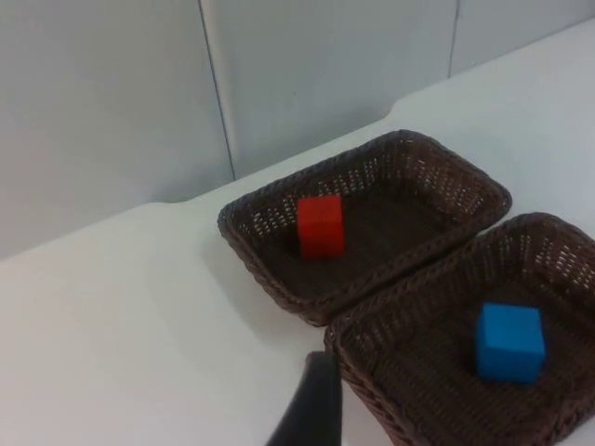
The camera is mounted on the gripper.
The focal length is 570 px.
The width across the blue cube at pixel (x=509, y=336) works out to 59 millimeters.
